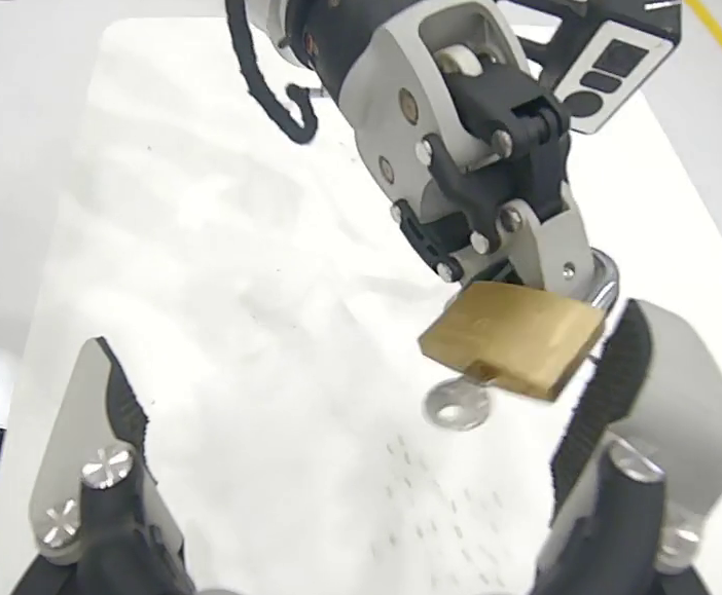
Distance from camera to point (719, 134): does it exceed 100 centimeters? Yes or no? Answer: Yes
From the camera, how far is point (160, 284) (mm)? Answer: 374 millimeters
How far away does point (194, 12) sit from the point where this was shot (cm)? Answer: 171.9 centimeters
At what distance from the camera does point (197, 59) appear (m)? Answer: 0.523 meters
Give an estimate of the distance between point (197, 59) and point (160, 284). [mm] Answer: 289 millimeters
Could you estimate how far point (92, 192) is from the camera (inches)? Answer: 16.3 inches
